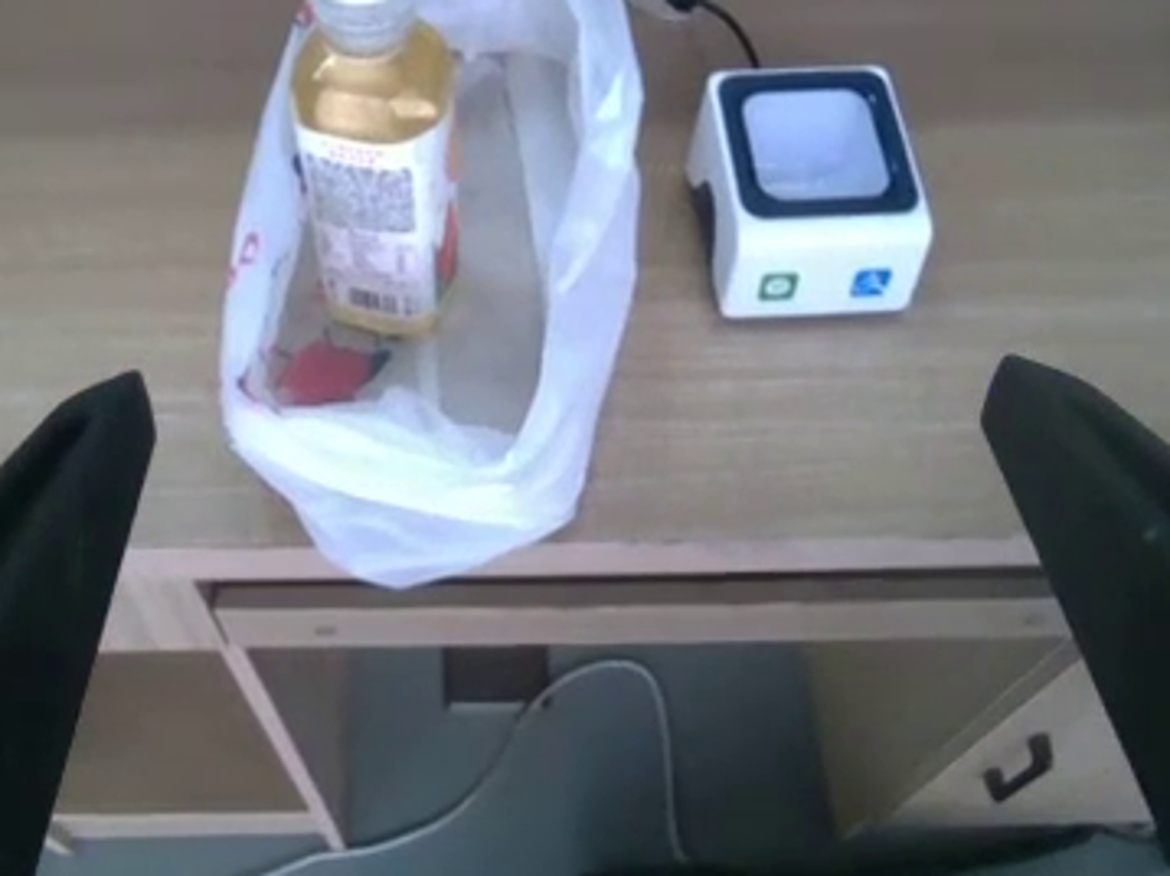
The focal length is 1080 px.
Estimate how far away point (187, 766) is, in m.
1.026
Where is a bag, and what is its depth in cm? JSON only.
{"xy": [433, 472], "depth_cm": 39.2}
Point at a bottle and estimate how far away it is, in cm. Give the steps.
Pixel: (374, 80)
Edge pixels: (300, 142), (450, 139)
Span in the image = sqrt((450 - 300)**2 + (142 - 139)**2) = 150 px
True span ~ 6.1 cm
Distance = focal length * true span / span in the image = 1080 * 6.1 / 150 = 43.9 cm
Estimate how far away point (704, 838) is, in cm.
108.9
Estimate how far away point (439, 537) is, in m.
0.422
